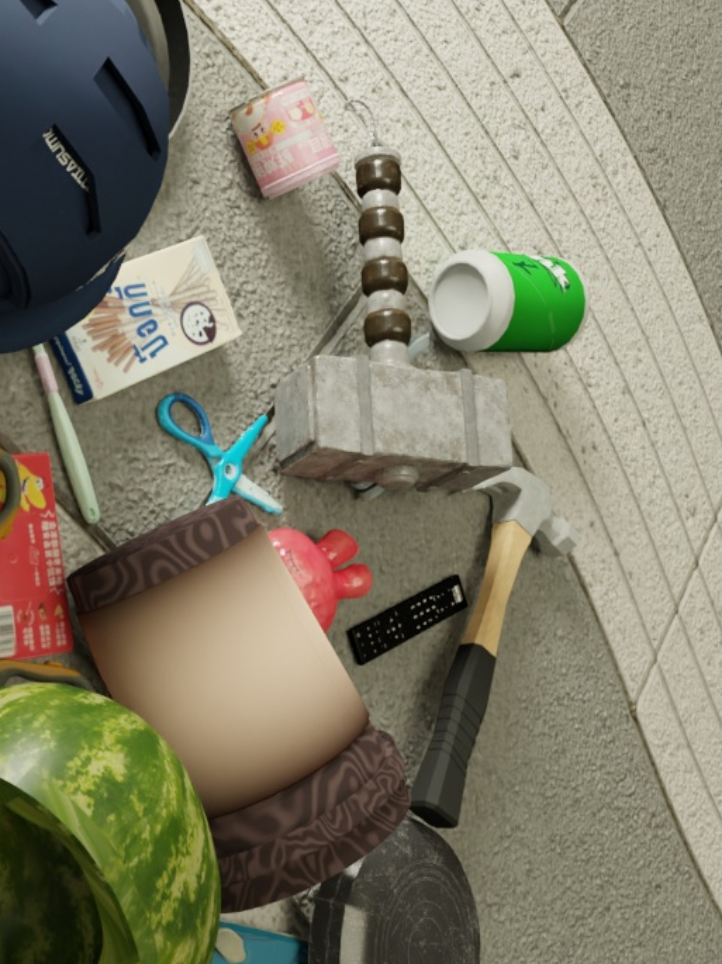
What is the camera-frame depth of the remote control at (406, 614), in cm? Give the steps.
Opposite edges: (350, 650), (465, 589)
Physical span across the line of sight ≈ 10.8 cm
Span in pixels = sqrt((465 - 350)^2 + (650 - 589)^2) = 130 px
Focal length ≈ 1290 px
Distance from the camera = focal length * physical span / span in pixels = 1290 * 10.8 / 130 = 107.2 cm
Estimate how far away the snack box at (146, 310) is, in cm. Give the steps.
Opposite edges: (55, 354), (222, 280)
Physical span across the line of sight ≈ 13.1 cm
Span in pixels = sqrt((222 - 55)^2 + (354 - 280)^2) = 183 px
Distance from the camera = focal length * physical span / span in pixels = 1290 * 13.1 / 183 = 92.3 cm
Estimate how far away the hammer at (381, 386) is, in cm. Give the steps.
Opposite edges: (356, 99), (304, 478)
Physical span across the line of sight ≈ 30.8 cm
Span in pixels = sqrt((356 - 304)^2 + (478 - 99)^2) = 383 px
Distance from the camera = focal length * physical span / span in pixels = 1290 * 30.8 / 383 = 103.7 cm
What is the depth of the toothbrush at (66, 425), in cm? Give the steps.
Opposite edges: (37, 345), (94, 525)
Physical span across the line of sight ≈ 12.9 cm
Span in pixels = sqrt((94 - 37)^2 + (525 - 345)^2) = 189 px
Distance from the camera = focal length * physical span / span in pixels = 1290 * 12.9 / 189 = 88.0 cm
